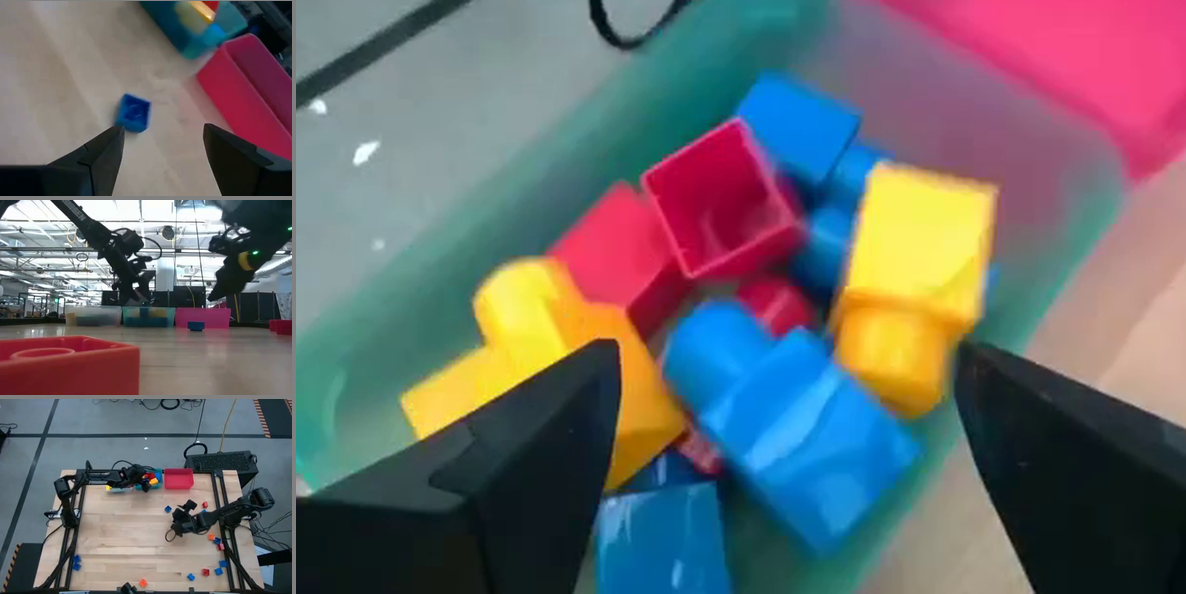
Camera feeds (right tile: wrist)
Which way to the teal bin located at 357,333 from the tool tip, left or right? left
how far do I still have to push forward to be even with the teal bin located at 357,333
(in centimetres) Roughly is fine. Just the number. 4
